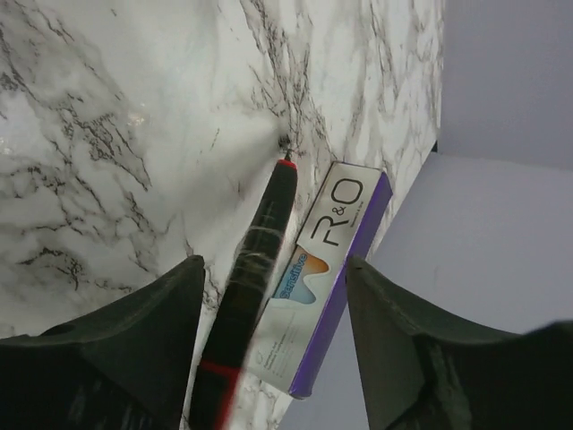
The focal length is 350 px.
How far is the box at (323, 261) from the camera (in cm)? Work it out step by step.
True size ≈ 18.6 cm
Edge pixels: (273, 385), (362, 166)
Apparent size = sqrt((362 - 273)^2 + (385 - 166)^2) = 236 px
Distance from the camera = focal length * true size / apparent size = 350 * 18.6 / 236 = 27.6 cm
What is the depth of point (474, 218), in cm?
53.8
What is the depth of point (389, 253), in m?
0.533
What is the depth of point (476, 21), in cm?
48.3
